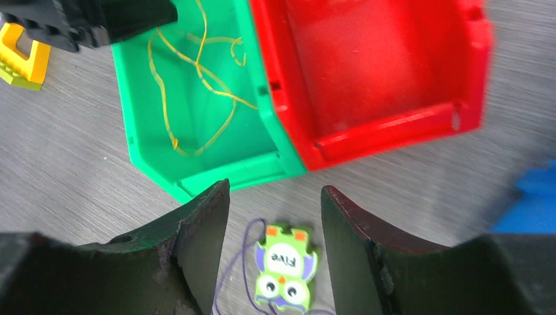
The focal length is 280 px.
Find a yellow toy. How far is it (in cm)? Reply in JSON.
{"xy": [19, 62], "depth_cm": 36.2}
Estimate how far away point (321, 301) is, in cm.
24.4
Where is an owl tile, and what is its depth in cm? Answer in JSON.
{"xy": [283, 266], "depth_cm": 23.6}
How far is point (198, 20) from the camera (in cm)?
27.3
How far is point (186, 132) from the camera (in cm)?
27.9
